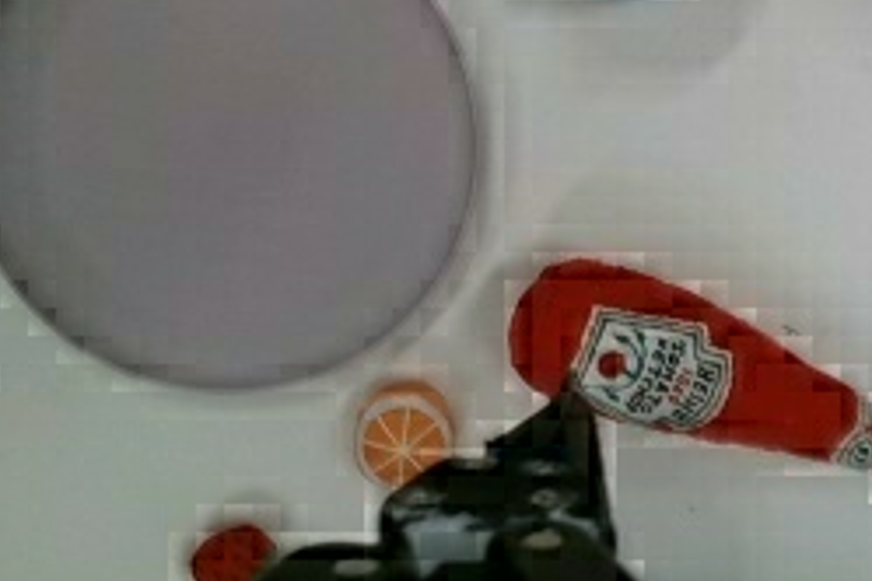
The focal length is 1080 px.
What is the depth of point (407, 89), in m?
0.53
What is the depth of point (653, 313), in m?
0.50
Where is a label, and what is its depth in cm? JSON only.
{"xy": [649, 369], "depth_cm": 49.4}
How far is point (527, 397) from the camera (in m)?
0.54
